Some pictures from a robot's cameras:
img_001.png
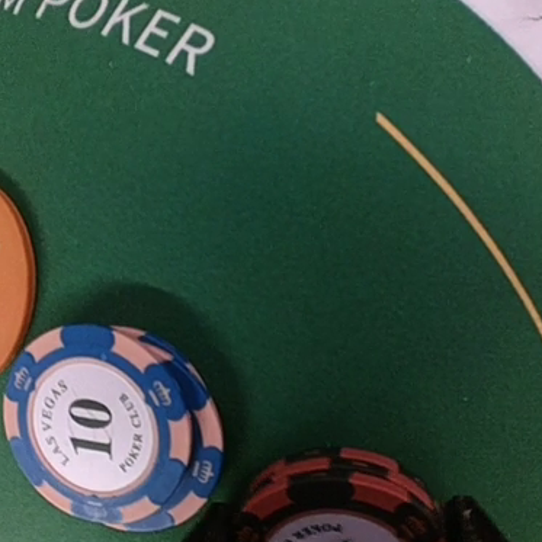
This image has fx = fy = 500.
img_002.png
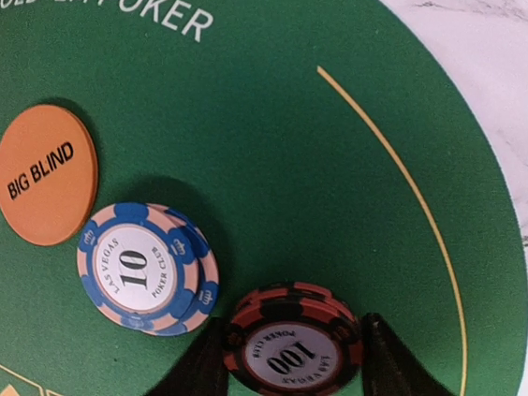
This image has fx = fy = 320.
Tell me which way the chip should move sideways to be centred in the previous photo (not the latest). right
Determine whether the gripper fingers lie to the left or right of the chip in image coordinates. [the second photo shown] right
